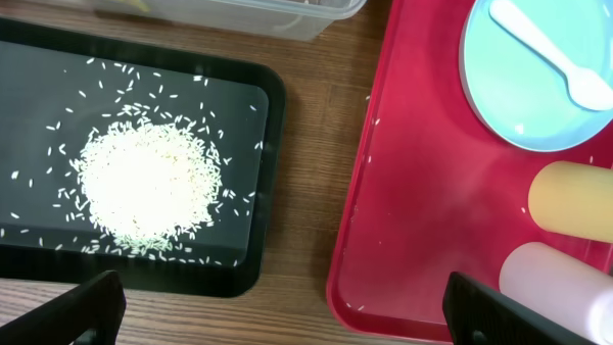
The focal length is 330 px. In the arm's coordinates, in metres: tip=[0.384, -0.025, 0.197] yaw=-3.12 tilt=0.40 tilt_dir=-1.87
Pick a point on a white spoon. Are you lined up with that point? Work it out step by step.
White spoon: at (588, 89)
Spot straight below the gripper: (255, 190)
Error right in the picture ≈ 0.327 m
Error up in the picture ≈ 0.100 m
Picture right, in the arm's axes = (cos(yaw), sin(yaw)) = (cos(-3.12), sin(-3.12)) = (-1.000, -0.022)
Picture up, in the arm's axes = (-sin(yaw), cos(yaw)) = (0.022, -1.000)
Move = error right × picture right + error up × picture up = 0.327 × (-1.000, -0.022) + 0.100 × (0.022, -1.000) = (-0.325, -0.107) m
New position = tip + move = (0.384, -0.025) + (-0.325, -0.107) = (0.059, -0.132) m
Distance to move = √((-0.325)² + (-0.107)²) = 0.342 m
Lined up (within 0.02 m)? 0.342 ≥ 0.02, so no
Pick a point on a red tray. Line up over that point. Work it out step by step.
Red tray: at (436, 219)
Spot straight below the gripper: (255, 190)
Error right in the picture ≈ 0.179 m
Error up in the picture ≈ -0.031 m
Picture right, in the arm's axes = (cos(yaw), sin(yaw)) = (cos(-3.12), sin(-3.12)) = (-1.000, -0.022)
Picture up, in the arm's axes = (-sin(yaw), cos(yaw)) = (0.022, -1.000)
Move = error right × picture right + error up × picture up = 0.179 × (-1.000, -0.022) + (-0.031) × (0.022, -1.000) = (-0.180, 0.027) m
New position = tip + move = (0.384, -0.025) + (-0.180, 0.027) = (0.204, 0.002) m
Distance to move = √((-0.180)² + 0.027²) = 0.182 m
Lined up to begin with (within 0.02 m)? 0.182 ≥ 0.02, so no
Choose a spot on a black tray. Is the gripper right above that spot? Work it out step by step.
Black tray: at (26, 72)
Spot straight below the gripper: (255, 190)
Error right in the picture ≈ -0.184 m
Error up in the picture ≈ 0.097 m
Picture right, in the arm's axes = (cos(yaw), sin(yaw)) = (cos(-3.12), sin(-3.12)) = (-1.000, -0.022)
Picture up, in the arm's axes = (-sin(yaw), cos(yaw)) = (0.022, -1.000)
Move = error right × picture right + error up × picture up = -0.184 × (-1.000, -0.022) + 0.097 × (0.022, -1.000) = (0.186, -0.093) m
New position = tip + move = (0.384, -0.025) + (0.186, -0.093) = (0.570, -0.118) m
Distance to move = √(0.186² + (-0.093)²) = 0.208 m
Lined up (within 0.02 m)? 0.208 ≥ 0.02, so no
